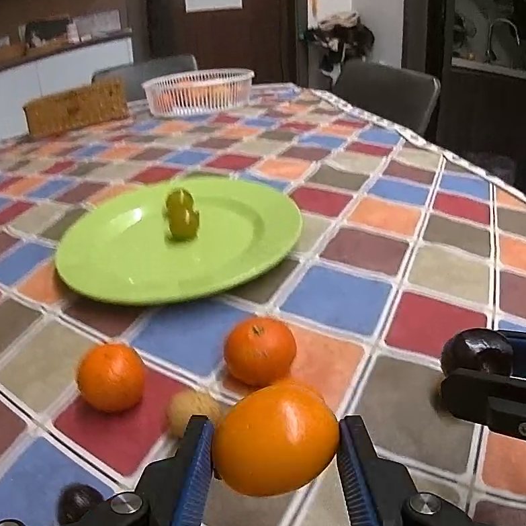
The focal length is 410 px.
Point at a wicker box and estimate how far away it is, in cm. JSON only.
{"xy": [98, 103], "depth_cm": 79.9}
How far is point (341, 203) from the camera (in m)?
0.415
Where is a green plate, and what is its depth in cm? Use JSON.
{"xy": [120, 257], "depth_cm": 33.6}
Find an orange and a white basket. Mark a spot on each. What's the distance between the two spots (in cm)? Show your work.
Orange: at (277, 439), depth: about 10.4 cm
White basket: at (187, 93), depth: about 77.4 cm
Offset across the image: about 55.0 cm
Depth offset = 77.4 - 10.4 = 67.0 cm
Straight-line distance = sqrt(offset across the image^2 + depth offset^2) = sqrt(55.0^2 + 67.0^2) = 86.7 cm
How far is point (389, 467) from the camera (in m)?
0.093
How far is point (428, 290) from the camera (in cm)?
29.8
